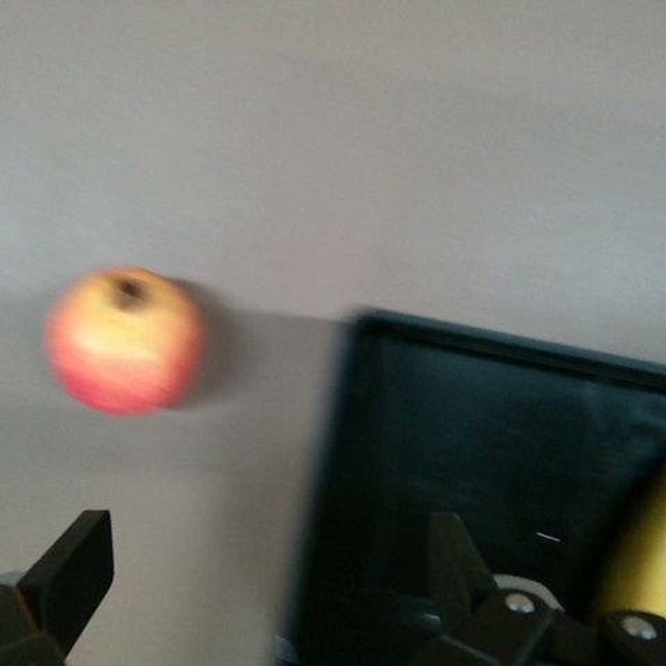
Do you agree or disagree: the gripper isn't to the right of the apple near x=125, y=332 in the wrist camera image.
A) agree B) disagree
B
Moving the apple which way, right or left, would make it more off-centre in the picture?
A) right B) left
B
